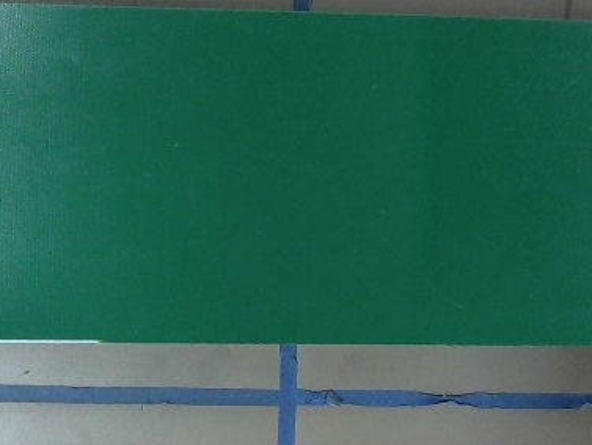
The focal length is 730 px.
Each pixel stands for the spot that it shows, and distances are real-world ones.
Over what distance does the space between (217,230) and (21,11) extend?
127mm

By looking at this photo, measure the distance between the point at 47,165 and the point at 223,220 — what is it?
83 mm

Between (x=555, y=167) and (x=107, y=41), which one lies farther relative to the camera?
(x=555, y=167)

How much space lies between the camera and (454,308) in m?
0.35

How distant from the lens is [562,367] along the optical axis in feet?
1.41

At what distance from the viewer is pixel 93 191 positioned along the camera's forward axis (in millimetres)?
330

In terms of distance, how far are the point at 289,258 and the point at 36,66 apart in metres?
0.14

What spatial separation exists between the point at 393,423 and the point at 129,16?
26.5 centimetres

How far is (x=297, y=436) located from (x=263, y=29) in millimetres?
229

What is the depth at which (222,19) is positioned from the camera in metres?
0.33

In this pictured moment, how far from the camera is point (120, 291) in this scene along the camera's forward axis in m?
0.33

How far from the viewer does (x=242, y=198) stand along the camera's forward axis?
1.101ft

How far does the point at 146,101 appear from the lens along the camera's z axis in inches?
12.94

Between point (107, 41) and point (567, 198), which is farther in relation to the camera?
point (567, 198)

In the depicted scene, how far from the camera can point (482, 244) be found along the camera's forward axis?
13.63 inches

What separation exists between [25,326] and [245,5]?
0.657 feet

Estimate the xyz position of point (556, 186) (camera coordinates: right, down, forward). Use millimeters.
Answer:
(121, -17, 348)

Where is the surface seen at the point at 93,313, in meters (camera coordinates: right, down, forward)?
(-0.094, 0.042, 0.332)

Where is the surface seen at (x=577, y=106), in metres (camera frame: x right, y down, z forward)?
(0.129, -0.053, 0.345)

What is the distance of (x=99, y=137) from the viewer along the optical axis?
1.077 ft
